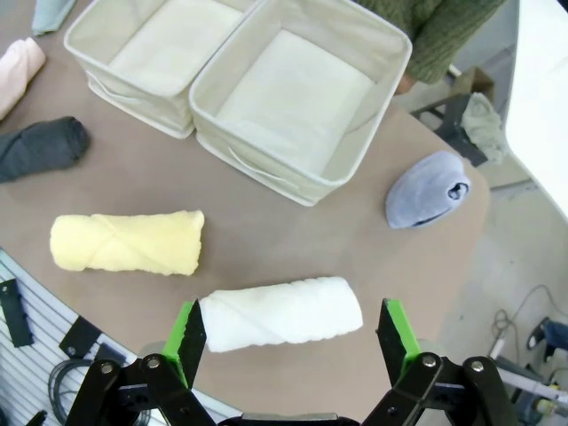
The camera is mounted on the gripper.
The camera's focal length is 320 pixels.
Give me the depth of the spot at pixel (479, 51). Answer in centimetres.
approximately 139.9 centimetres
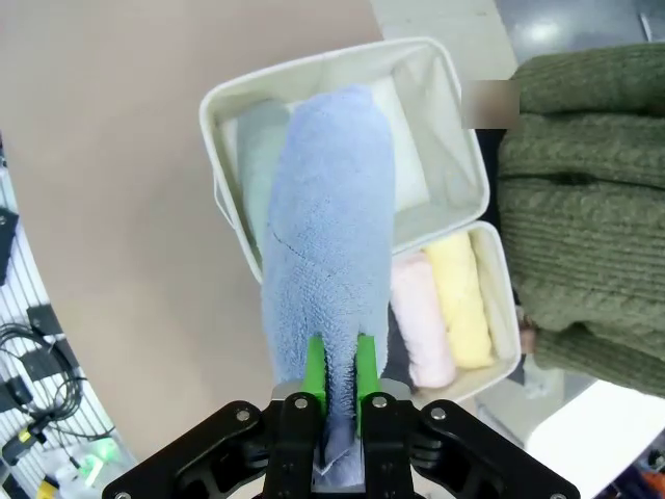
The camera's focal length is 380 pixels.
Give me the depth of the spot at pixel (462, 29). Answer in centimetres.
approximately 138.4 centimetres
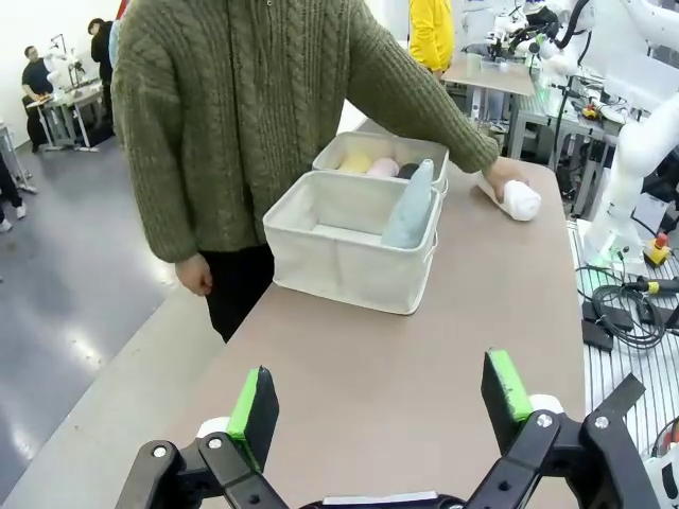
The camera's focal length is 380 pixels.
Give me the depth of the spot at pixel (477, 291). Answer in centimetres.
approximately 69.6 centimetres
